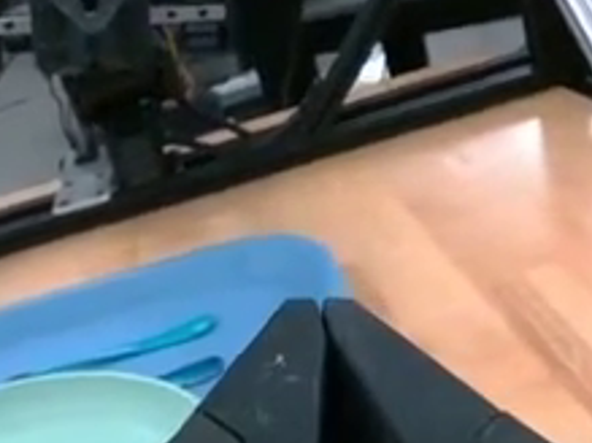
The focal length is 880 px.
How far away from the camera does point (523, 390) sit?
1.286 ft

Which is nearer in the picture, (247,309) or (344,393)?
(344,393)

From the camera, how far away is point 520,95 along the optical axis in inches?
29.68

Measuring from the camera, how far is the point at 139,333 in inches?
20.74

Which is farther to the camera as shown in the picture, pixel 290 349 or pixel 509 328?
pixel 509 328

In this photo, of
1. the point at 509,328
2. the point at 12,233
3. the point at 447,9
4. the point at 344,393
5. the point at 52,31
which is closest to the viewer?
the point at 344,393

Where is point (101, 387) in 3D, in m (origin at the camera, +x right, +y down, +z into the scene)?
(-0.094, 0.079, 0.415)

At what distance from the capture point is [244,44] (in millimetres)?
1034

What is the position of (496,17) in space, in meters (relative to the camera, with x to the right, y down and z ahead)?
(0.213, -0.220, 0.954)

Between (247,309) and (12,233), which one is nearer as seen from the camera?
(247,309)

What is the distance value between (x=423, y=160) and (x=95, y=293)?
270mm

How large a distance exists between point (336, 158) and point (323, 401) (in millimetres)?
648

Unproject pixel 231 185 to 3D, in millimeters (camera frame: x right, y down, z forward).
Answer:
(-56, -31, 732)

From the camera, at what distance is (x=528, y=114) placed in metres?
0.710

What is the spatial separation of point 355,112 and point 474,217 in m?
0.241

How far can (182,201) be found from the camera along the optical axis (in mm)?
726

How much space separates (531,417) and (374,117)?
40.7 cm

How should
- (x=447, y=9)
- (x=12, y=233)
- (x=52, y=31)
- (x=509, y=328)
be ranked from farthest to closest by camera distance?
(x=447, y=9), (x=12, y=233), (x=52, y=31), (x=509, y=328)

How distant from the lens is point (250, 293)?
1.774 ft

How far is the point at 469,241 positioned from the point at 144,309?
205mm

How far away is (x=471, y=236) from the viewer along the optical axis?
1.769ft

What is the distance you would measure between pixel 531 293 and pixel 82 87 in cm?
38.9

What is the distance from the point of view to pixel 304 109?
0.729 m
